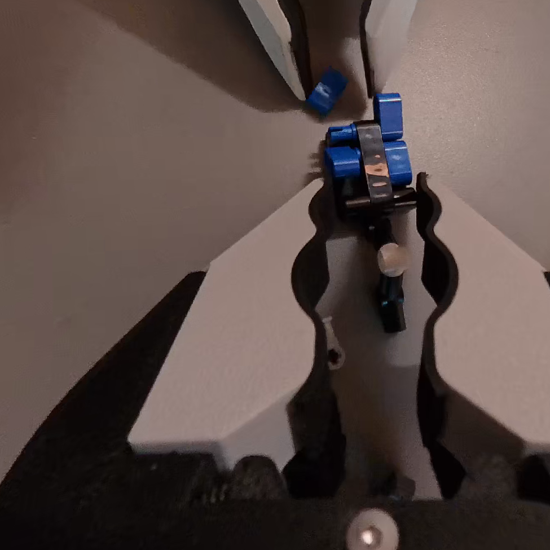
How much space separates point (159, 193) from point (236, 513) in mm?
114

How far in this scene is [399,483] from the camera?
0.460 feet

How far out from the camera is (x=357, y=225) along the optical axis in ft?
0.51

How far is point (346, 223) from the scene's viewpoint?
0.501 ft

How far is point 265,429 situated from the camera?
71 mm

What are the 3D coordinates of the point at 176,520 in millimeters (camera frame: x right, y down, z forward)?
(-10, 27, 58)

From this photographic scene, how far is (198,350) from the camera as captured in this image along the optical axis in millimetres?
83

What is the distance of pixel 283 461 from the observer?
7.9 centimetres

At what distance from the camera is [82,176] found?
0.501ft

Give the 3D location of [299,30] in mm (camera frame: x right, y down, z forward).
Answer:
(8, -77, 136)

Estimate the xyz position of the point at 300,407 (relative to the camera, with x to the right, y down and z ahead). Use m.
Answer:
(0.005, 0.020, 0.073)

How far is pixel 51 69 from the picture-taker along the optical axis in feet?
0.50

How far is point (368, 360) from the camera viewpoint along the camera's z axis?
0.499ft
